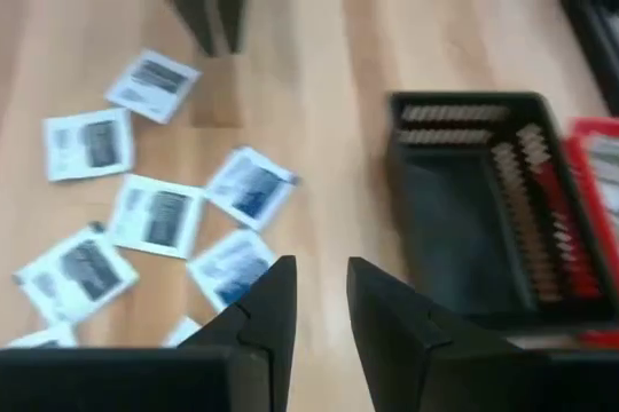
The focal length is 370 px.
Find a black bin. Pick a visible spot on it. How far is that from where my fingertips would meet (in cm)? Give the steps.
Where the fingertips would meet: pixel (325, 270), depth ≈ 10.9 cm
Black bin: pixel (507, 263), depth ≈ 26.1 cm
Ahead = object depth - fingertip depth = 26.1 - 10.9 = 15.2 cm
Right of the fingertips ≈ 14.3 cm
Down from the fingertips ≈ 2.1 cm
Straight-line distance = √(ahead² + right² + down²) = √(15.2² + 14.3² + 2.1²) = 21.0 cm
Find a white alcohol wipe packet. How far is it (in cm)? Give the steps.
Location: (153, 86)
Opposite edges: (124, 73), (183, 99)
Apparent size = √((183 - 124)² + (99 - 73)²) = 64 px
Real size ≈ 5.2 cm
Depth = focal length · real size / apparent size = 370 · 5.2 / 64 = 30.1 cm
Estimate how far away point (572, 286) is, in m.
0.225
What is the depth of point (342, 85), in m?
0.306
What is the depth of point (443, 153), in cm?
28.8
